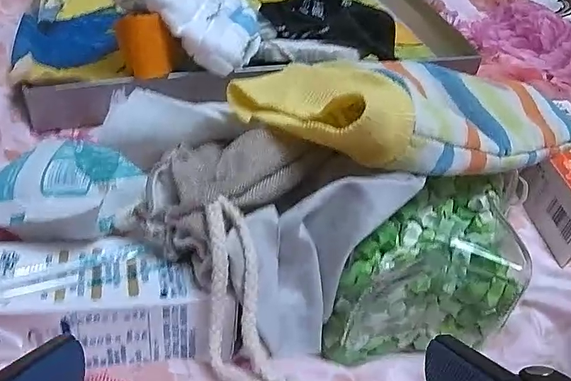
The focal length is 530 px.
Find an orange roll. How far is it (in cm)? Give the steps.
Location: (147, 42)
Edge pixels: (123, 56), (170, 33)
Size in pixels = sqrt((170 - 123)**2 + (56 - 33)**2) = 52 px
Real size ~ 3.2 cm
Depth = focal length * real size / size in pixels = 530 * 3.2 / 52 = 32.6 cm
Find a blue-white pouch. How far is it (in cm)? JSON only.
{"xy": [57, 185], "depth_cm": 21.2}
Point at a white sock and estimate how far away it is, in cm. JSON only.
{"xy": [177, 4], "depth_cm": 29.6}
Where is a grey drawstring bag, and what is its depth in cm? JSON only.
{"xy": [219, 177], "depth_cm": 21.0}
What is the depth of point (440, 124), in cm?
21.5
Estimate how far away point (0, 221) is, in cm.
21.4
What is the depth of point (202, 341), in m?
0.21
